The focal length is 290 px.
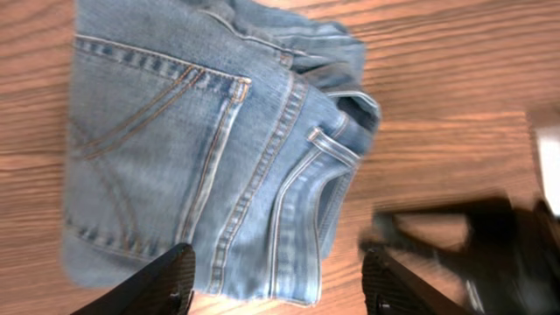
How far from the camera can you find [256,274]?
0.884ft

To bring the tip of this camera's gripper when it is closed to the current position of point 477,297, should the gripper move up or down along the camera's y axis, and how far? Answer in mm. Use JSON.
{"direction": "down", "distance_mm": 34}

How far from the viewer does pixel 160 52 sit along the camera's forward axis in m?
0.211

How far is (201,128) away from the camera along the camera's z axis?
229 millimetres

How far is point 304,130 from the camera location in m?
0.244

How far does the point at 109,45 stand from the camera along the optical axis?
0.206 meters

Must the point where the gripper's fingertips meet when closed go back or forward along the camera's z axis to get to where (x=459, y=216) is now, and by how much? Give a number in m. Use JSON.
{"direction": "forward", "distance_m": 0.079}

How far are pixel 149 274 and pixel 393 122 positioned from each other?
0.268m

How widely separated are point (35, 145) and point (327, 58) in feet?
0.800

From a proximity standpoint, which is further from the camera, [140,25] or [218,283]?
[218,283]

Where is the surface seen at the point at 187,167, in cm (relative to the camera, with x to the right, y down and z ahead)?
(-7.8, 0.8, 23.7)

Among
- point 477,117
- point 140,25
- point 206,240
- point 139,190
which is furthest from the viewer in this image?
point 477,117

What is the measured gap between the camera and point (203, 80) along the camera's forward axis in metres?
0.218

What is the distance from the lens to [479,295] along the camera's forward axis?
0.445ft

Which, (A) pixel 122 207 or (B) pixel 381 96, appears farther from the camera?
(B) pixel 381 96

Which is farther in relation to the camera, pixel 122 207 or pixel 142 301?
pixel 122 207

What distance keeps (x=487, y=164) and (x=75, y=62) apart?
42.3 centimetres

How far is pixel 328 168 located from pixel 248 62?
117mm

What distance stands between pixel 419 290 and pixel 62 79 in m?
0.254

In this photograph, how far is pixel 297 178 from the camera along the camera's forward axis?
0.855ft

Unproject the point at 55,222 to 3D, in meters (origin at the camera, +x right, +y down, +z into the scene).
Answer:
(-0.189, 0.054, 0.236)

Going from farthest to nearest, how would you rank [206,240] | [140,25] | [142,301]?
[206,240], [140,25], [142,301]

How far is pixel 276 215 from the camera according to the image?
0.265 meters

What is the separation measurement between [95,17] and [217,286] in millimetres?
243

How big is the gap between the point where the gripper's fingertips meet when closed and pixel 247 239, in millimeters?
175

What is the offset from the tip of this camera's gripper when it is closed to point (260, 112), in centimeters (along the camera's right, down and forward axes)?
(-1.6, -7.1, 13.5)

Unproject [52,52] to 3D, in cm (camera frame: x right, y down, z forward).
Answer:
(-16.2, -7.5, 20.0)
